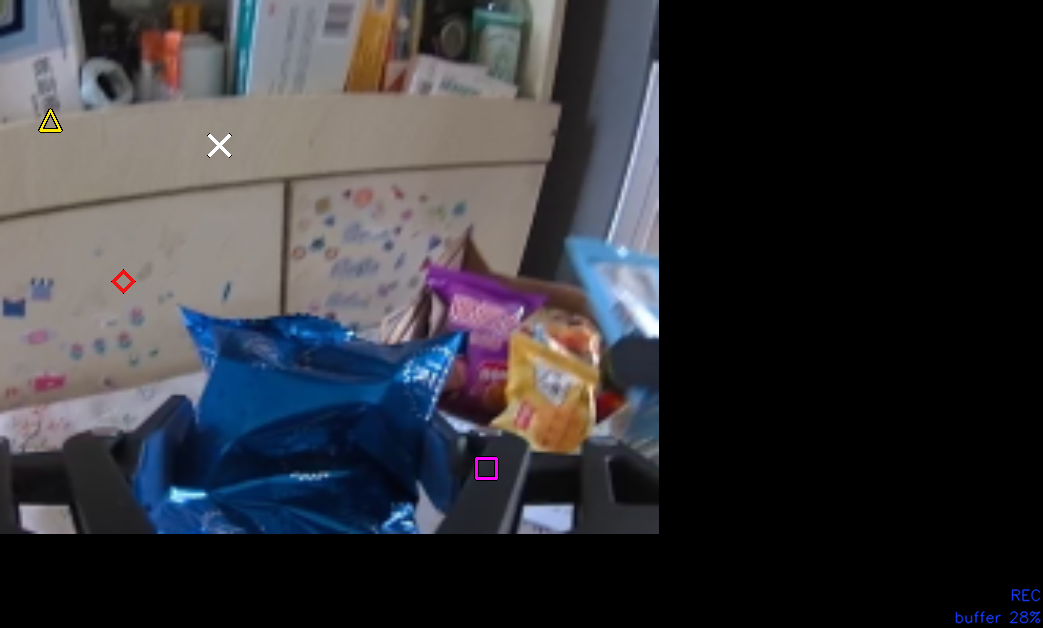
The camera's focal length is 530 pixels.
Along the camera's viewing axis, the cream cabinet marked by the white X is 332 mm out.
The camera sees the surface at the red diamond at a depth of 346 mm.
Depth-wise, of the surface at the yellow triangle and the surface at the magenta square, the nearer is the surface at the magenta square.
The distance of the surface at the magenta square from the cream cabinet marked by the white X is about 288 mm.
